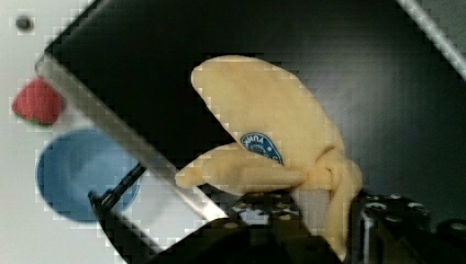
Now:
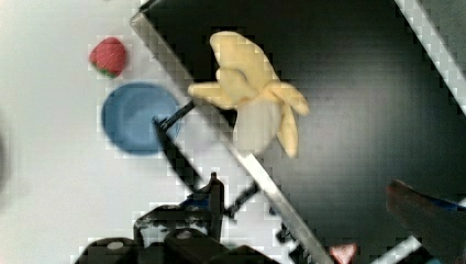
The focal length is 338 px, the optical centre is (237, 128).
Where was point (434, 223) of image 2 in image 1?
on the gripper
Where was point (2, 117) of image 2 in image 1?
out of view
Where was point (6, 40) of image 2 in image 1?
out of view
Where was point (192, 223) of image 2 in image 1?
on the gripper
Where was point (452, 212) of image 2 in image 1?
on the gripper
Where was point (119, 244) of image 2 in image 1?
on the gripper
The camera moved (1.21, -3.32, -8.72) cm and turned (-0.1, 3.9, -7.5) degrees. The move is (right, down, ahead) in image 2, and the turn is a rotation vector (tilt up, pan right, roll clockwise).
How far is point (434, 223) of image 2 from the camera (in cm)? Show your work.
Same point in image 1: it moves with the camera, so can't triangulate
Depth by eye ≈ 12.8 cm
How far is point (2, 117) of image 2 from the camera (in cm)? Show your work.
Same point in image 1: out of view, so can't triangulate
Depth by eye ≈ 53.2 cm
